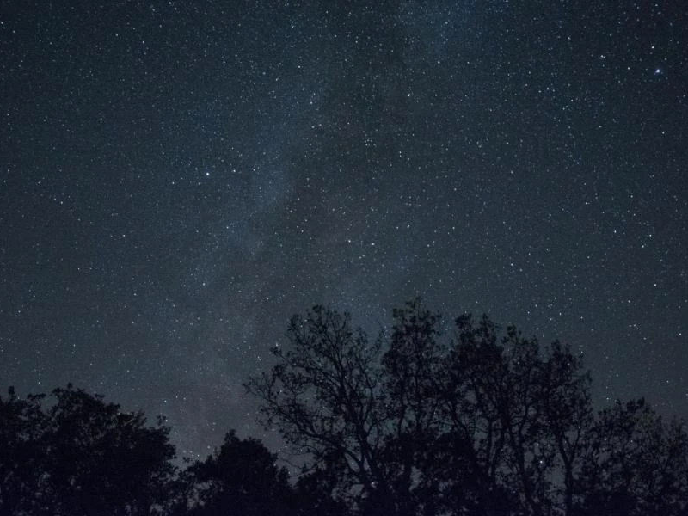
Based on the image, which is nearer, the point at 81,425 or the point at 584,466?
the point at 584,466

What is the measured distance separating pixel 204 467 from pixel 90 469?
15.8ft

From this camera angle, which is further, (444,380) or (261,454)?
(261,454)

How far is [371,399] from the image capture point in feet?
60.8

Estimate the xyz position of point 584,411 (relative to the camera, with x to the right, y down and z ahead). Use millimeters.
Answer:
(8839, 5692, 18684)

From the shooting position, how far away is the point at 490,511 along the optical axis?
16858mm

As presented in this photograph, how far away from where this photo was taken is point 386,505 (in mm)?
16868

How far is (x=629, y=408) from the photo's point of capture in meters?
19.4

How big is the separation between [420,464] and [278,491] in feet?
22.4

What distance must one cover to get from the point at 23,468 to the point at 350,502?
14803 mm

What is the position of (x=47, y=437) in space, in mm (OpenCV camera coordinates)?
(-13162, 8008, 21730)

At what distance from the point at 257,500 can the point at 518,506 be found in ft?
33.7

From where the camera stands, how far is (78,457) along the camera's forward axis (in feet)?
70.4

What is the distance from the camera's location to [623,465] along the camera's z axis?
19.2 metres

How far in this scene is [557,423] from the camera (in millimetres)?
18396

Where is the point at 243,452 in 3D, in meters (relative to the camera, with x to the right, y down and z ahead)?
(-4.52, 8.81, 22.30)

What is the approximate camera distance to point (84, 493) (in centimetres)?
2081

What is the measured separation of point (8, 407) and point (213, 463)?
9466 millimetres

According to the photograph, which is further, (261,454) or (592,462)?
(261,454)

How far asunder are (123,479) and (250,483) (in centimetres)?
556

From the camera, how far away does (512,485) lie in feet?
59.1
